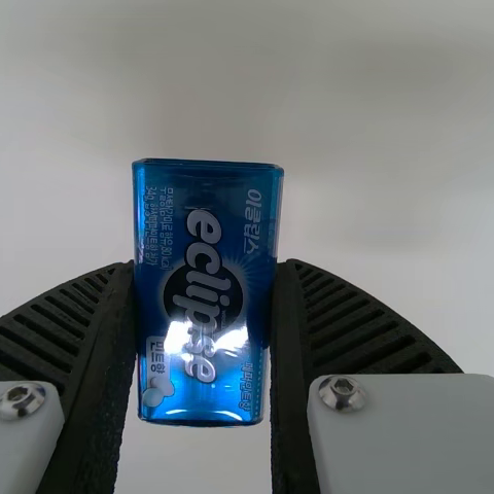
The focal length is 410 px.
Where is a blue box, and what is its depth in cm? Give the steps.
Pixel: (207, 215)
Opposite edges: (195, 424), (208, 162)
Size in the image = √((208 − 195)² + (424 − 162)²) = 262 px
Actual size ≈ 7.1 cm
Distance from the camera = focal length × actual size ÷ size in the image = 410 × 7.1 ÷ 262 = 11.1 cm
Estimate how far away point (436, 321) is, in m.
0.192
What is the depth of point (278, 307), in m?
0.097
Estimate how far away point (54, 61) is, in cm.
19.8
